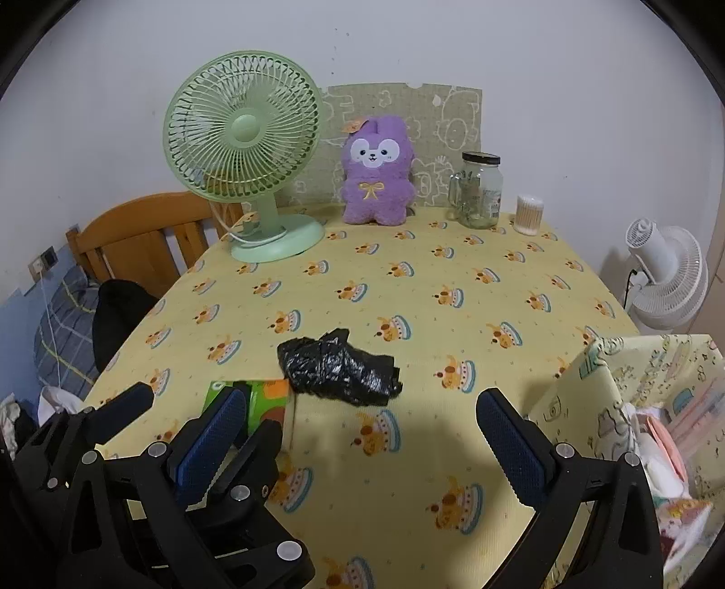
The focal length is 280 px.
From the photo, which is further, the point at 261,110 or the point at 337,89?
the point at 337,89

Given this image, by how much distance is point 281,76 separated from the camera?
0.246 metres

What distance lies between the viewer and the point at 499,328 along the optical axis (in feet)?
0.875

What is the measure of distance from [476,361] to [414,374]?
0.197ft

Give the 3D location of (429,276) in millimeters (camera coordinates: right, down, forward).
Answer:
(90, -44, 351)

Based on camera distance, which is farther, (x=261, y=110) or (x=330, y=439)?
(x=261, y=110)

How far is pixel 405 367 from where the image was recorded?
0.787 feet

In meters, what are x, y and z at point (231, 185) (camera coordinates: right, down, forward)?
(-0.167, -0.162, 0.309)

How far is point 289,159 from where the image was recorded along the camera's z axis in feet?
1.085

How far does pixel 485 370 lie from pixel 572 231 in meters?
0.581

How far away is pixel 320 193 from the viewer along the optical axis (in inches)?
22.85

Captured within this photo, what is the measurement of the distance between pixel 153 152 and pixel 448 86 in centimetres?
73.4

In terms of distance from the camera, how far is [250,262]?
0.422 meters

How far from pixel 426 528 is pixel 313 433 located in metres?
0.107

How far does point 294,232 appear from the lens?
449 millimetres

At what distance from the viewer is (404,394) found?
217 mm

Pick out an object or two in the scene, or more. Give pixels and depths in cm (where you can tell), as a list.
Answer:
- clear glass jar (480, 191)
- yellow cake-print tablecloth (408, 281): 34.6 cm
- green desk fan (246, 158): 28.8 cm
- yellow printed fabric storage box (602, 389)
- purple plush rabbit (379, 178): 44.7 cm

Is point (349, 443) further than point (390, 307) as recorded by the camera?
No
